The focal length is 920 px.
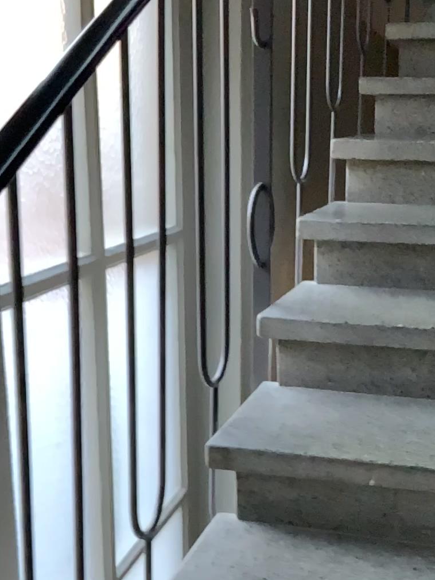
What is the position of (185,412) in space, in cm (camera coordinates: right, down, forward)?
(-10, 39, 294)

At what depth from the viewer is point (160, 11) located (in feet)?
8.63

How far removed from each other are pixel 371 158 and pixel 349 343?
0.78 meters

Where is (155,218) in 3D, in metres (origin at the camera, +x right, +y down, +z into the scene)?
(-0.17, -0.19, 2.52)

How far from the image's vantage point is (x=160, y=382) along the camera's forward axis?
9.06ft

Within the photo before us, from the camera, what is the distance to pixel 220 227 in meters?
2.92

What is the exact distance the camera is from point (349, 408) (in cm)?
181

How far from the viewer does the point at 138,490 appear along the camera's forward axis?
2488 millimetres

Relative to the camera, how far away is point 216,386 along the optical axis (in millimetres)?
3021

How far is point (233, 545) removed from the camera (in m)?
1.62

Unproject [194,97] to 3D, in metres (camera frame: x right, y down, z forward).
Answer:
(-0.07, -0.57, 2.77)

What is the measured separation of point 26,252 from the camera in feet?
5.58

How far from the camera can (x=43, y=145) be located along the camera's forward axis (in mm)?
1717
